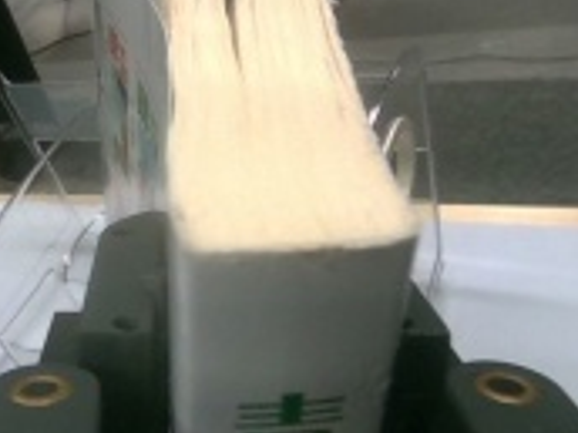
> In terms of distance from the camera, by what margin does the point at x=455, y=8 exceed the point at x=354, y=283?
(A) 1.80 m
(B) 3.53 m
(A)
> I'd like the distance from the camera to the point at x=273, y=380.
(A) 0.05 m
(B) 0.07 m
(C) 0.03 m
(B)
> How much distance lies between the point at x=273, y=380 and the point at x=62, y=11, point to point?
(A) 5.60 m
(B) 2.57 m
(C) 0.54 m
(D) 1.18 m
(B)
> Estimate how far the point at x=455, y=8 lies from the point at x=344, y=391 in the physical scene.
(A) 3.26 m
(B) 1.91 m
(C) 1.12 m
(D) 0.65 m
(B)
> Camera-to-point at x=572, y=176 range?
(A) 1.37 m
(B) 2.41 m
(A)
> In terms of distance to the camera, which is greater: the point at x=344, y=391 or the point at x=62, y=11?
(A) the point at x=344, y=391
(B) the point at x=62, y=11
(B)
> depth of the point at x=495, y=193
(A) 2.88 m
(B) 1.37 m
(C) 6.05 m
(B)
